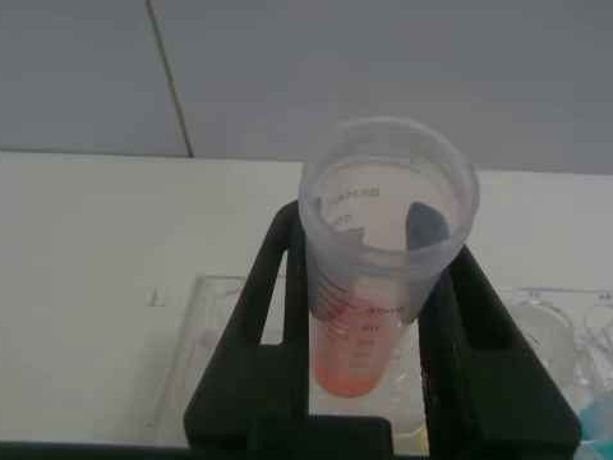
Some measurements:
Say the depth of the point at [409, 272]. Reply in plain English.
Approximately 8.6 cm.
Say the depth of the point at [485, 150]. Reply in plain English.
Approximately 36.1 cm.
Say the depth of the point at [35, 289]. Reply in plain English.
Approximately 29.8 cm.
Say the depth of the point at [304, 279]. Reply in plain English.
Approximately 10.0 cm.
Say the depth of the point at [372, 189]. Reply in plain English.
Approximately 11.4 cm.
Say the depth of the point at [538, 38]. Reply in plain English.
Approximately 28.6 cm.
